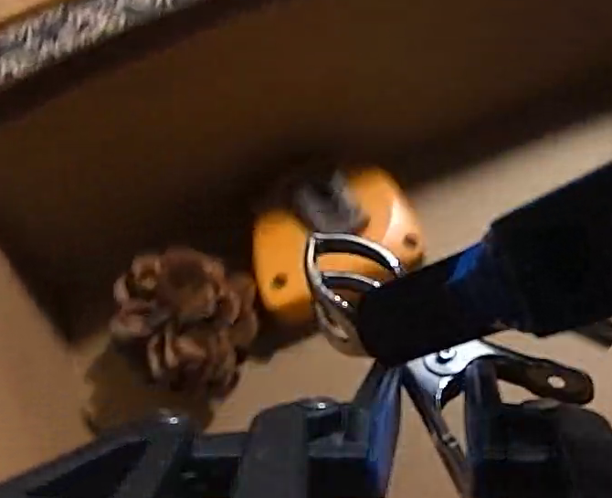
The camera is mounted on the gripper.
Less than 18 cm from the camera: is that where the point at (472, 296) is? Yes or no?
Yes
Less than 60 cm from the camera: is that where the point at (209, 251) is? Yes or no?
Yes
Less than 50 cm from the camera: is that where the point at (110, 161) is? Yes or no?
Yes
